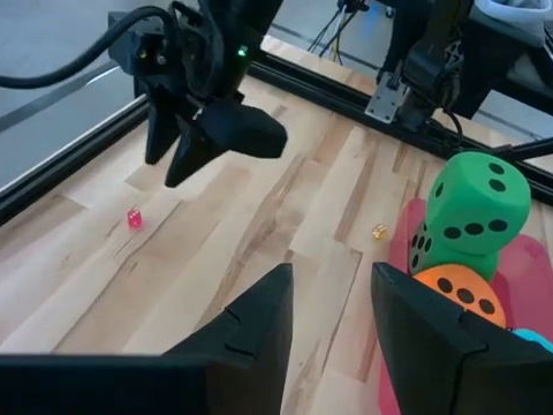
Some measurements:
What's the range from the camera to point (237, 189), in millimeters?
Approx. 502 mm
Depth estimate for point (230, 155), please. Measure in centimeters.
Approx. 54 cm
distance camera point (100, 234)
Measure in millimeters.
Approx. 418 mm
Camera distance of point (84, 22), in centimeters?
Approx. 241 cm
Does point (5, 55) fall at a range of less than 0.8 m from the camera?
No
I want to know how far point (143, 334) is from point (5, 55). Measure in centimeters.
Approx. 230 cm
